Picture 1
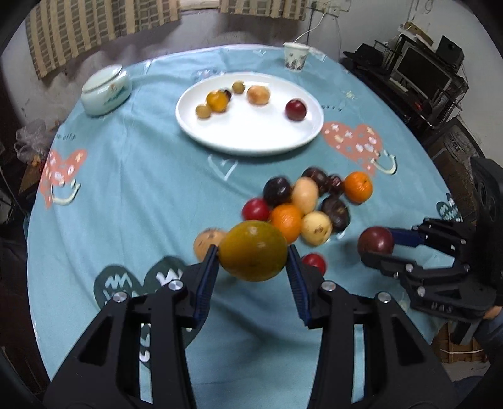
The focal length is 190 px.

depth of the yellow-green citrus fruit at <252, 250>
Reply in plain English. The image puts the yellow-green citrus fruit at <252, 250> at a depth of 4.1 in.
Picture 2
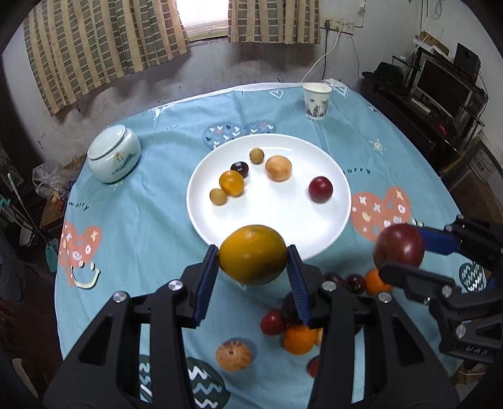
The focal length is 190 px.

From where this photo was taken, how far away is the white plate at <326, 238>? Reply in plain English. Looking through the camera, the white plate at <326, 238> is about 9.5 in away.
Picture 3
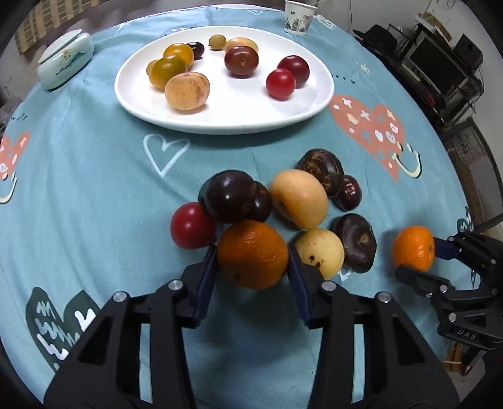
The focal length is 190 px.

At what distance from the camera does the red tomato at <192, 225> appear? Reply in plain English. In this image, the depth of the red tomato at <192, 225> is roughly 4.4 in.
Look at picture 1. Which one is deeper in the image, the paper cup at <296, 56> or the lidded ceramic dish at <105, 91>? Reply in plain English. Of the lidded ceramic dish at <105, 91> and the paper cup at <296, 56>, the one farther from the camera is the paper cup.
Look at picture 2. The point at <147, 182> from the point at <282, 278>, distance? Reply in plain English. The actual distance between the point at <147, 182> and the point at <282, 278> is close to 11.9 in.
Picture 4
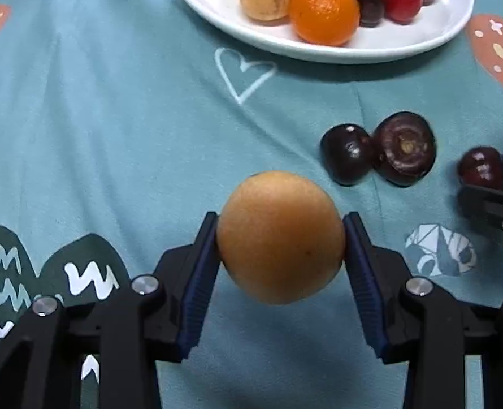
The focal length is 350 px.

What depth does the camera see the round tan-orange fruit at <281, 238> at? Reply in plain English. The distance between the camera and the round tan-orange fruit at <281, 238> comes out to 4.0 in.
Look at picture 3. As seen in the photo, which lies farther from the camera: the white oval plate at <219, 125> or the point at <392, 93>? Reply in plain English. From the camera's viewpoint, the farther of the white oval plate at <219, 125> and the point at <392, 93> is the point at <392, 93>.
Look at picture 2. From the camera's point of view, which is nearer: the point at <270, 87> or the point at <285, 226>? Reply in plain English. Of the point at <270, 87> and the point at <285, 226>, nearest the camera position is the point at <285, 226>.
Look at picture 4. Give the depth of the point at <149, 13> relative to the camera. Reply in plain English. The distance between the lens and the point at <149, 13> is 9.3 in.
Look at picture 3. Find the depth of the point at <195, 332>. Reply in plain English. The estimated depth of the point at <195, 332> from the camera is 4.2 in.
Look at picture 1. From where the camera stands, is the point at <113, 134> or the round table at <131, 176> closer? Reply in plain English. Looking at the point at <113, 134> and the round table at <131, 176>, what sits nearer the lens is the round table at <131, 176>.
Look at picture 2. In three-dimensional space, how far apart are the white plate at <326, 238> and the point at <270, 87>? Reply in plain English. The distance separating the white plate at <326, 238> and the point at <270, 87> is roughly 19.5 in.
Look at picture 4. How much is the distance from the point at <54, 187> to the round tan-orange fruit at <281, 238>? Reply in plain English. The vector from the point at <54, 187> to the round tan-orange fruit at <281, 238> has a length of 6.5 in.
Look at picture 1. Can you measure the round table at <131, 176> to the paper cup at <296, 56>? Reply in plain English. As the crow flies, the round table at <131, 176> to the paper cup at <296, 56> is 19.0 in.
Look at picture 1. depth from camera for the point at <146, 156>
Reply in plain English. Measured from the camera, the point at <146, 156> is 10.4 in away.
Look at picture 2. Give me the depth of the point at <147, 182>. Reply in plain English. The image puts the point at <147, 182> at a depth of 13.5 in.
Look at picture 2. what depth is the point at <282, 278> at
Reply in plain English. Measured from the camera, the point at <282, 278> is 9.4 in away.
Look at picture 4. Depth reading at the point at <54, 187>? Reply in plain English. The depth of the point at <54, 187> is 7.7 in.
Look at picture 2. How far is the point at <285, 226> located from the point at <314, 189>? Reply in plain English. Measured in 3D, the distance from the point at <285, 226> to the point at <314, 189> is 2.7 in.
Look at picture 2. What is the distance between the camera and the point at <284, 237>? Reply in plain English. Looking through the camera, the point at <284, 237> is about 10.6 in away.
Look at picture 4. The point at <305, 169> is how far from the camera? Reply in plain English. The distance between the camera and the point at <305, 169> comes out to 7.7 in.
